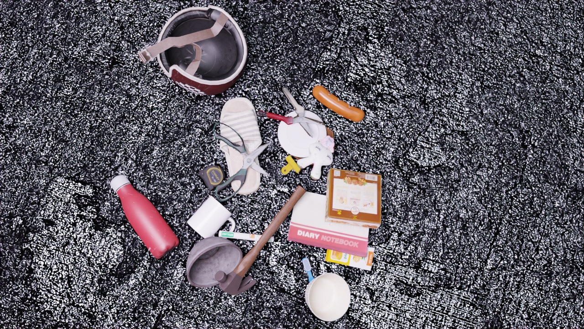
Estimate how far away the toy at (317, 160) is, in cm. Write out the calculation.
Edges: (329, 136), (302, 168)
Real size across the view ~ 11.5 cm
Size in the image = sqrt((329 - 302)**2 + (168 - 136)**2) = 42 px
Focal length ~ 420 px
Depth = focal length * real size / size in the image = 420 * 11.5 / 42 = 115.0 cm
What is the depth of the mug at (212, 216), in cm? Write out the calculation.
Edges: (221, 204), (196, 232)
Real size across the view ~ 9.8 cm
Size in the image = sqrt((221 - 196)**2 + (232 - 204)**2) = 38 px
Depth = focal length * real size / size in the image = 420 * 9.8 / 38 = 108.3 cm
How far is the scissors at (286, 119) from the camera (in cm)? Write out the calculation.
Edges: (282, 88), (325, 127)
Real size across the view ~ 16.0 cm
Size in the image = sqrt((325 - 282)**2 + (127 - 88)**2) = 58 px
Depth = focal length * real size / size in the image = 420 * 16.0 / 58 = 115.9 cm
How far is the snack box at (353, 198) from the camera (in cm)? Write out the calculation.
Edges: (353, 171), (353, 224)
Real size across the view ~ 14.4 cm
Size in the image = 224 - 171 = 53 px
Depth = focal length * real size / size in the image = 420 * 14.4 / 53 = 114.1 cm
